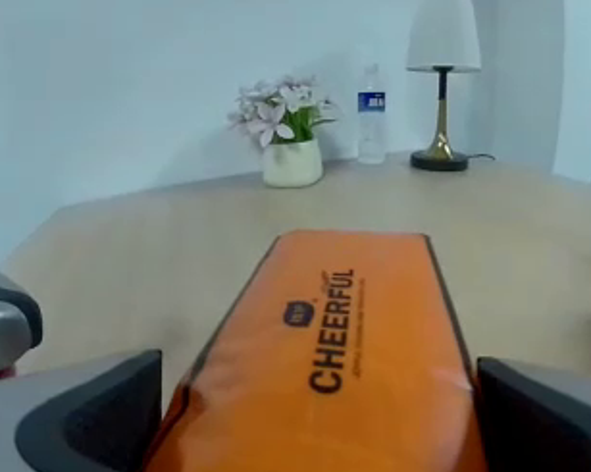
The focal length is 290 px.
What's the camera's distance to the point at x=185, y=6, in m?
0.461 metres
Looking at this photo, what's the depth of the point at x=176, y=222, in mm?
387 millimetres
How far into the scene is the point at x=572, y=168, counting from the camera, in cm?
74.5 centimetres
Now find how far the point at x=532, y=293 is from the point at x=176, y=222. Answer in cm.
40.8 centimetres
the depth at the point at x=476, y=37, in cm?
42.1 centimetres
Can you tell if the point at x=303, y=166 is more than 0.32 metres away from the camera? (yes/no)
yes
